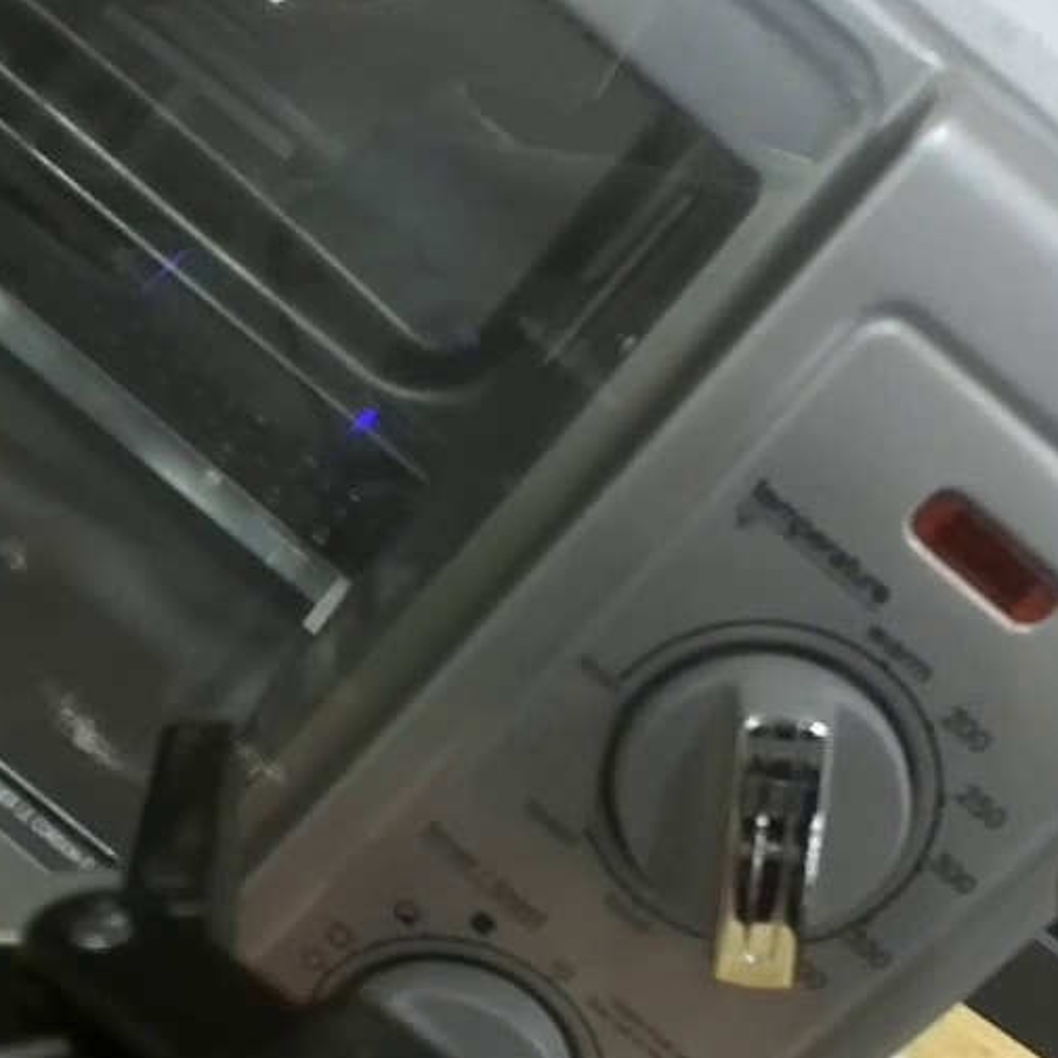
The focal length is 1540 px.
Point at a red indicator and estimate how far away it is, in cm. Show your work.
Pixel: (962, 536)
Edges: (924, 504), (1051, 614)
Size in pixels = √((1051 - 924)² + (614 - 504)²) = 168 px
Physical size ≈ 2.0 cm
Distance = focal length × physical size / size in pixels = 1540 × 2.0 / 168 = 18.3 cm
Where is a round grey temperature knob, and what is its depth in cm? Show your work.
Pixel: (758, 792)
Edges: (652, 687), (865, 910)
Size in pixels = √((865 - 652)² + (910 - 687)²) = 308 px
Physical size ≈ 3.9 cm
Distance = focal length × physical size / size in pixels = 1540 × 3.9 / 308 = 19.5 cm
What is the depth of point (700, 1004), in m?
0.20
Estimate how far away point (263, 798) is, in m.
0.21
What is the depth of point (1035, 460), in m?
0.18
